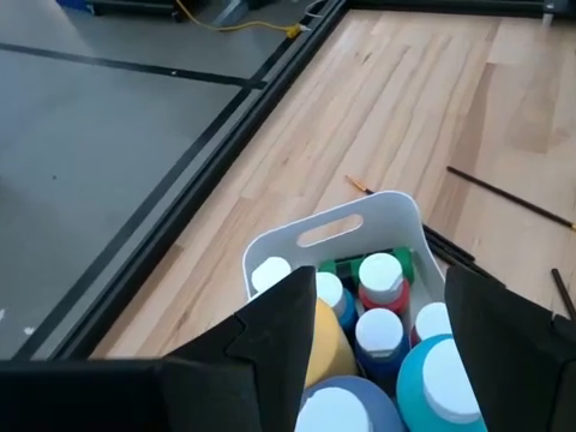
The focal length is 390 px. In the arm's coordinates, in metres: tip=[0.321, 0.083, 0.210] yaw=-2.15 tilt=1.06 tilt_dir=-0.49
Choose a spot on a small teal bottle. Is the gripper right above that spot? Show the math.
Small teal bottle: at (438, 407)
Where the gripper would land: (398, 378)
Gap right in the image ≈ 0.014 m
Gap up in the image ≈ -0.017 m
Image right, in the arm's axes = (cos(yaw), sin(yaw)) = (cos(-2.15), sin(-2.15)) = (-0.547, -0.837)
Image up, in the arm's axes = (-sin(yaw), cos(yaw)) = (0.837, -0.547)
Move = gap right × image right + gap up × image up = 0.014 × (-0.547, -0.837) + (-0.017) × (0.837, -0.547) = (-0.022, -0.002) m
Target = tip + move = (0.321, 0.083) + (-0.022, -0.002) = (0.299, 0.081) m
Length of the move = √((-0.022)² + (-0.002)²) = 0.022 m
Lined up (within 0.02 m)? 0.022 ≥ 0.02, so no
